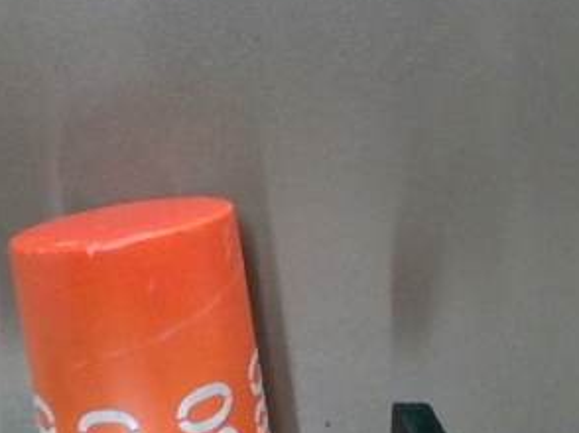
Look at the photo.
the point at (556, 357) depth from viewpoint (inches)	7.3
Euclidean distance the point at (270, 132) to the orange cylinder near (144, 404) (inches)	2.6
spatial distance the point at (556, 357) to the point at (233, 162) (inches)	3.4
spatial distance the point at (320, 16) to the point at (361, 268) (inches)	2.3
